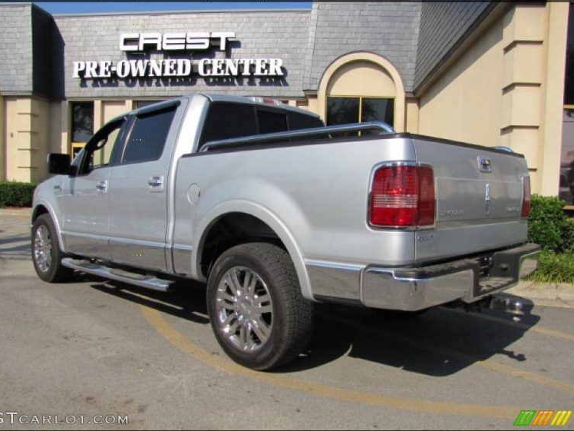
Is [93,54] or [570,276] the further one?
[93,54]

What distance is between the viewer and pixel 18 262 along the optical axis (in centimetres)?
777

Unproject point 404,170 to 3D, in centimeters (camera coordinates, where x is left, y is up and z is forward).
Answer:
(-70, 27, 298)

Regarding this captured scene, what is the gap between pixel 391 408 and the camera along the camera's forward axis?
3270 millimetres

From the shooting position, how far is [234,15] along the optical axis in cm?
1567

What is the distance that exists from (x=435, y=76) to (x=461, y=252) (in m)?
10.00

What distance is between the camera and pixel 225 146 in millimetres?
4230

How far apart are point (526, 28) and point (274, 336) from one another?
674 cm

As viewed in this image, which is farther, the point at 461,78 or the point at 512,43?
the point at 461,78

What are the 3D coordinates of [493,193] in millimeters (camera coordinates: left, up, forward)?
(-1573, 163, 3794)

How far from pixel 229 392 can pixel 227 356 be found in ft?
2.18

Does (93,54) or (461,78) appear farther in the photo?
(93,54)

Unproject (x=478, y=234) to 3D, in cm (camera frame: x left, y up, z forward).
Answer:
(-139, -14, 363)

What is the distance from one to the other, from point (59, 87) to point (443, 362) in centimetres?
1685

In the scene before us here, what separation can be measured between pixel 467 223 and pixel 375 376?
1.34 m

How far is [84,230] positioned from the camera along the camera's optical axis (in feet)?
18.5

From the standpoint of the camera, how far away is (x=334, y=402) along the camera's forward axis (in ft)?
11.0

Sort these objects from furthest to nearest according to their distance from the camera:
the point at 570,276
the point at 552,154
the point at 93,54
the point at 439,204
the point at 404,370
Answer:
1. the point at 93,54
2. the point at 552,154
3. the point at 570,276
4. the point at 404,370
5. the point at 439,204

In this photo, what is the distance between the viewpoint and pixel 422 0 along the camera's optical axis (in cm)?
1439

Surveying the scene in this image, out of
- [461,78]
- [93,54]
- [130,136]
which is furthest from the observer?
[93,54]

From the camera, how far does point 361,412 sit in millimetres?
3201

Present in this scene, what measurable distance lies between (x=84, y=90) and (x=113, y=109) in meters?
1.13

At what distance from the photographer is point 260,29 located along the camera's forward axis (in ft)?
50.9
